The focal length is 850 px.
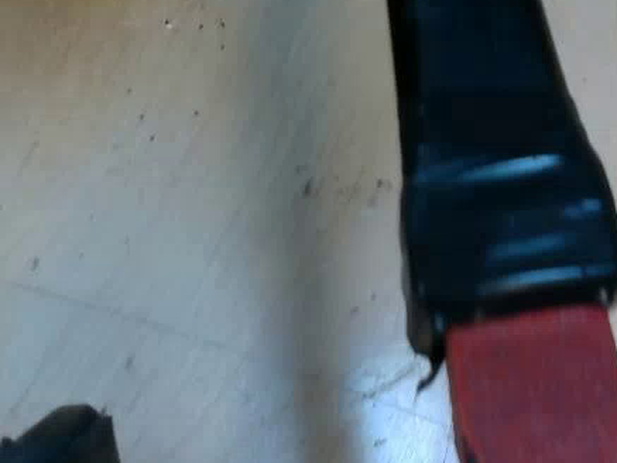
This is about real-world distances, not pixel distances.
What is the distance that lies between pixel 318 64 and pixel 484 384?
7.81 inches

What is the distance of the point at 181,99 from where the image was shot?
270 mm

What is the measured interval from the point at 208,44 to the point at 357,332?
0.342 ft

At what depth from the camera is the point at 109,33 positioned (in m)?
0.28

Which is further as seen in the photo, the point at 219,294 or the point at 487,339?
the point at 219,294

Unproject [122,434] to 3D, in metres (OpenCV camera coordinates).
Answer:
(-0.050, 0.055, 0.232)

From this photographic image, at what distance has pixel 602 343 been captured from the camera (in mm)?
94

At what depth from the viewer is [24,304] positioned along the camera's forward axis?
244 millimetres

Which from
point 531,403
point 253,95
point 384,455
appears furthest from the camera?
point 253,95

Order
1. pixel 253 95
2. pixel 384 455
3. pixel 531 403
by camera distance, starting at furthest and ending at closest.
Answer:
pixel 253 95 → pixel 384 455 → pixel 531 403

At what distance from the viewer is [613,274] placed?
9.6cm

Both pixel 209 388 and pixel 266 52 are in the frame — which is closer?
pixel 209 388

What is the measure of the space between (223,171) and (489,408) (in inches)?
7.12

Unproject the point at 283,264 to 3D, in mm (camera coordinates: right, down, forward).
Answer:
(-8, 10, 252)

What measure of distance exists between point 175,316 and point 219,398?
2.7 cm

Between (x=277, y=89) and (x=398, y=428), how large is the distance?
0.11 metres

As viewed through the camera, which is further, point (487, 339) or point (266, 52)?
point (266, 52)

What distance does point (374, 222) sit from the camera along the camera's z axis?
0.26 metres

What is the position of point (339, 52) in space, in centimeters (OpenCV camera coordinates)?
(1.0, -5.7, 27.9)

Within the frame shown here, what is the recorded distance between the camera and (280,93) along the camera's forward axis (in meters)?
0.27

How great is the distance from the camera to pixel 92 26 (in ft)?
0.91

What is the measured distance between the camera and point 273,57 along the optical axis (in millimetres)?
277
